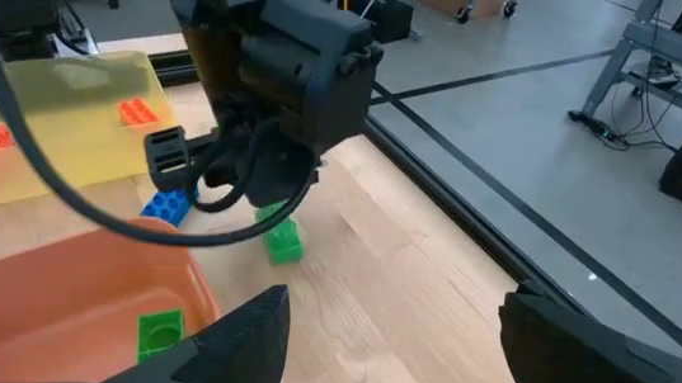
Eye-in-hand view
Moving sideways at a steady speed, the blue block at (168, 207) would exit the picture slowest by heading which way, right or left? right
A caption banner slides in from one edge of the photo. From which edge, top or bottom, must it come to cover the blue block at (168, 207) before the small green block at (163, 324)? top
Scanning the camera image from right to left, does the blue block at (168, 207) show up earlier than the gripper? no
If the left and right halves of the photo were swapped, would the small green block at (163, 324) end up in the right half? yes
